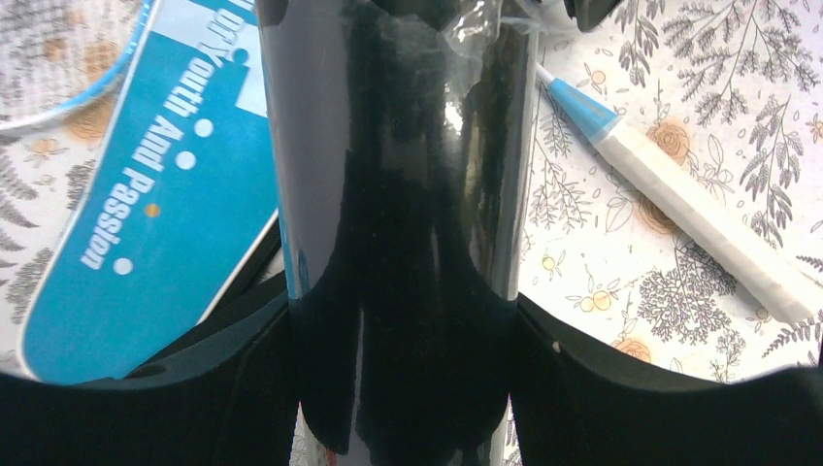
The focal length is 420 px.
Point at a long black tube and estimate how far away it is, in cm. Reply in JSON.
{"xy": [401, 146], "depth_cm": 7.6}
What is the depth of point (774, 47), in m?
0.28
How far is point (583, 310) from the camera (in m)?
0.27
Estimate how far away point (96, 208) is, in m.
0.26
